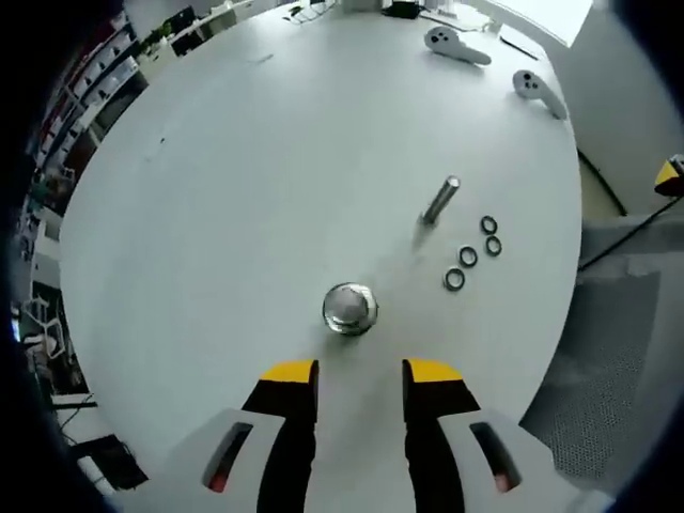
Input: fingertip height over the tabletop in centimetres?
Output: approx. 3.6 centimeters
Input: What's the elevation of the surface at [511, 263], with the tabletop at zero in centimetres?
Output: approx. 0.0 centimeters
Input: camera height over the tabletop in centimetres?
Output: approx. 16.8 centimeters
